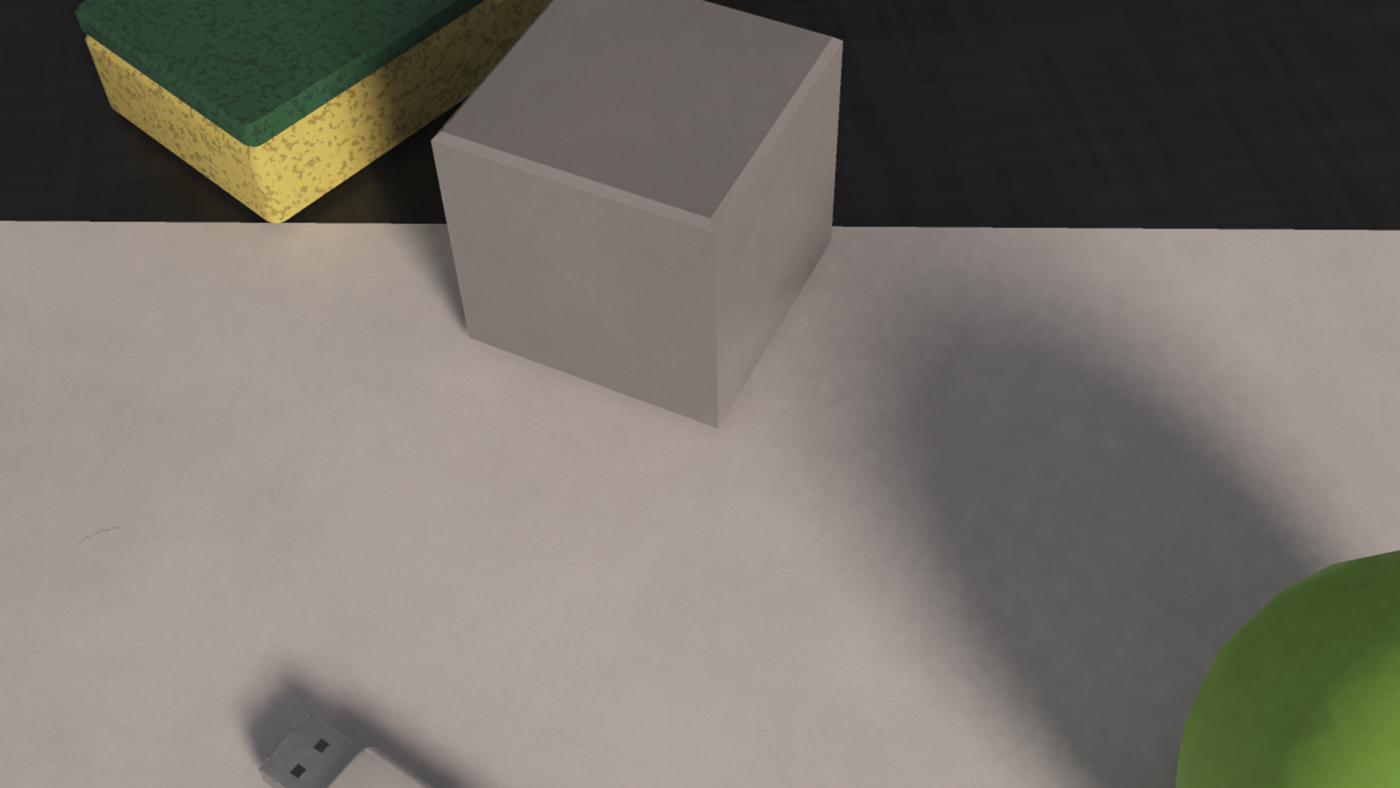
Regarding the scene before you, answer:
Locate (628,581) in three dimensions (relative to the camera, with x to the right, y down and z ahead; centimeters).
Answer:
(-1.2, 3.3, 28.6)

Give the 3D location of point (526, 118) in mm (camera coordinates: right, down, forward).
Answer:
(-30, -47, 283)

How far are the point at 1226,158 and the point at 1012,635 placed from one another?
5.19 inches

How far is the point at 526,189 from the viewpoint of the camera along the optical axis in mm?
280

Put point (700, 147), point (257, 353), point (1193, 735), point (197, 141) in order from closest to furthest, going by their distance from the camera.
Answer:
point (1193, 735) → point (700, 147) → point (257, 353) → point (197, 141)

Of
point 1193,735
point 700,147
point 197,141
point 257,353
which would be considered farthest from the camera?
point 197,141

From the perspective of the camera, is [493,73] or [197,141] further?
[197,141]

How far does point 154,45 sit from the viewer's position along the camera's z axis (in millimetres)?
338

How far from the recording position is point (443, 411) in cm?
31.1

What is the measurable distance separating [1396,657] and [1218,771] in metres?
0.027

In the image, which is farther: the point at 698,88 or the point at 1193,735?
the point at 698,88

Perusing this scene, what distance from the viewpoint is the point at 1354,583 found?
8.54 inches

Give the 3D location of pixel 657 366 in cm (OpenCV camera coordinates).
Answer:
(-0.8, -0.5, 30.0)

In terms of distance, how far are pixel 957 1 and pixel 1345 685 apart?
0.225 m

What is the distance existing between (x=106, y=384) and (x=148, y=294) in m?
0.024

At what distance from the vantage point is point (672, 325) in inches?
11.38

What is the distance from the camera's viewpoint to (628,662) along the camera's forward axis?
27.6 centimetres

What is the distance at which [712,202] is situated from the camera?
0.882ft

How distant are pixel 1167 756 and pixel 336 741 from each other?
0.434 ft

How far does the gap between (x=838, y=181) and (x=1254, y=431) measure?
101 mm

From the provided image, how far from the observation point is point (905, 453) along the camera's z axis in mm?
303

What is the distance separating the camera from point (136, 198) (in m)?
0.351
